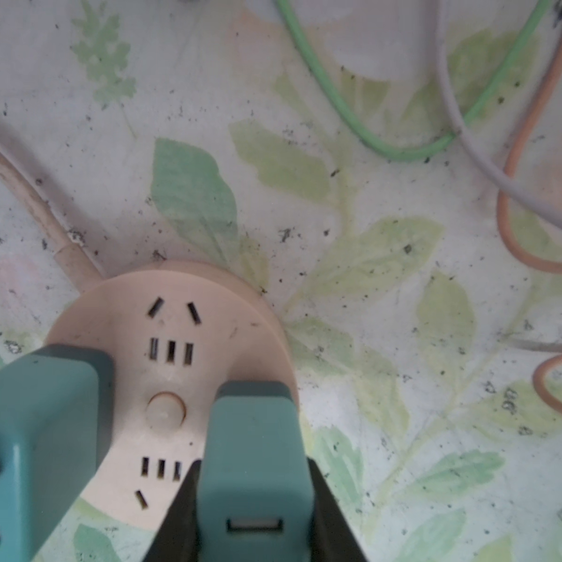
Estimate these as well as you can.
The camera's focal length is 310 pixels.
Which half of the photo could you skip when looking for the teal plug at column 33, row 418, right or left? Right.
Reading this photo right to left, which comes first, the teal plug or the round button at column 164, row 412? The round button.
